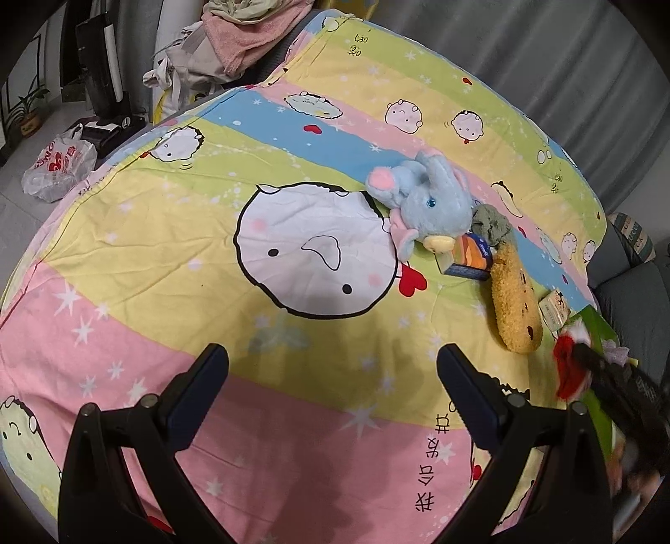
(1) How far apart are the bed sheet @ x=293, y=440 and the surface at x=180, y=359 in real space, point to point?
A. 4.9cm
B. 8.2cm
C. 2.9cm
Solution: B.
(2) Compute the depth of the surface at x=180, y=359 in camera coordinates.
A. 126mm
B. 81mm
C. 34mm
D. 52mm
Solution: A.
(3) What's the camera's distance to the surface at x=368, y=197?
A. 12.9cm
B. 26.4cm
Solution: B.
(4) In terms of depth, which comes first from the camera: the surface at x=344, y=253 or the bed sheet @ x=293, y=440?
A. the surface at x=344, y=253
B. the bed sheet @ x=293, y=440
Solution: B.
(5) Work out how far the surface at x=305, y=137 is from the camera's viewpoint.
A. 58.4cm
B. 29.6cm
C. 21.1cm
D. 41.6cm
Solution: B.
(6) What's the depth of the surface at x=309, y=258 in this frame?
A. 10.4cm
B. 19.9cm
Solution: B.
